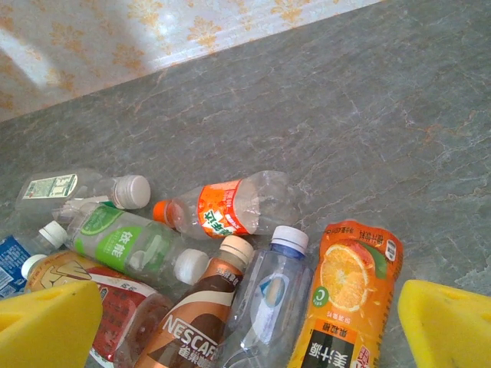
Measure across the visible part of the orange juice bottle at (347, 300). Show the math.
Real size ≈ 5.6 cm
Edges: (311, 291), (388, 312)
Size in the image = √((388 − 311)² + (312 − 291)²) = 80 px
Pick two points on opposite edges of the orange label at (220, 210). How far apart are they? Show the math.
Real size ≈ 5.1 cm
Edges: (217, 184), (224, 235)
Size in the image = √((224 − 217)² + (235 − 184)²) = 51 px
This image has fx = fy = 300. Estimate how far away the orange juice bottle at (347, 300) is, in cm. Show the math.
Distance = focal length × real size / size in the image = 300 × 5.6 / 80 = 21.0 cm
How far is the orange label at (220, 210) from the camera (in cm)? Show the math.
Distance = focal length × real size / size in the image = 300 × 5.1 / 51 = 30.0 cm
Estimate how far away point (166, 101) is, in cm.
48.1
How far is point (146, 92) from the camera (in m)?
0.510
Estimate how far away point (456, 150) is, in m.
0.304
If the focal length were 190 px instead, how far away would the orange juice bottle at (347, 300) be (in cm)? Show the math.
Distance = focal length × real size / size in the image = 190 × 5.6 / 80 = 13.3 cm
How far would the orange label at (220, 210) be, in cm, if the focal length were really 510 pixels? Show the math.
Distance = focal length × real size / size in the image = 510 × 5.1 / 51 = 51.0 cm
